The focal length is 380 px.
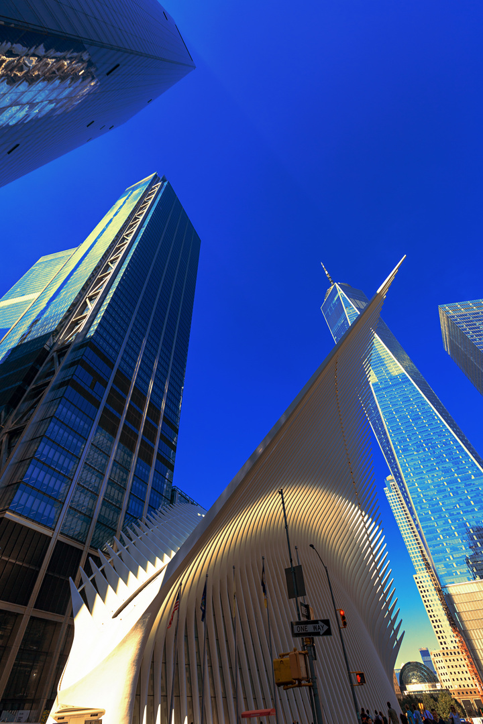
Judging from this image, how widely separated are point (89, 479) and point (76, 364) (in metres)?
18.4

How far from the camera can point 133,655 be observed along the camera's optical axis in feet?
52.9

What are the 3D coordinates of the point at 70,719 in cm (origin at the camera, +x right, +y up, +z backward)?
(-683, -1426, -1520)

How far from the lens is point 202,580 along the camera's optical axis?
21344 mm

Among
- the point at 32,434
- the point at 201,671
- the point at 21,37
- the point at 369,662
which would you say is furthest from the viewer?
the point at 32,434

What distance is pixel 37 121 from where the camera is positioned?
114 feet

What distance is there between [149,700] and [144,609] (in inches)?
154

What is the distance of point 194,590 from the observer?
20812 millimetres

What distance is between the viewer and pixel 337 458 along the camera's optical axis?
30.6 meters

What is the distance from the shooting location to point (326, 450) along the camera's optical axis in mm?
29000

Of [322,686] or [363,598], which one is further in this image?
[363,598]

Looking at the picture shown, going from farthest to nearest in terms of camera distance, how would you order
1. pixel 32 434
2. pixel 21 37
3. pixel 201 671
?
pixel 32 434 > pixel 21 37 > pixel 201 671

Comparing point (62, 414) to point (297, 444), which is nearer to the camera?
point (297, 444)

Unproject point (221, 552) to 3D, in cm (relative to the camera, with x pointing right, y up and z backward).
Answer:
(-116, -1115, -2236)

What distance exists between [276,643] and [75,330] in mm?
66569

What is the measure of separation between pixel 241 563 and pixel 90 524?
119ft

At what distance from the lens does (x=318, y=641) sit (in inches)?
1017

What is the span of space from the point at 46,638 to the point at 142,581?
3026 cm

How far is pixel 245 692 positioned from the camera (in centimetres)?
2023

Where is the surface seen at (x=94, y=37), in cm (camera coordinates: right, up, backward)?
(-1206, 2669, -3138)

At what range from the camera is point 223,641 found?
2106 cm

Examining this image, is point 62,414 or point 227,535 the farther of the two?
point 62,414

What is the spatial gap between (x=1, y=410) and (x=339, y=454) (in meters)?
55.4
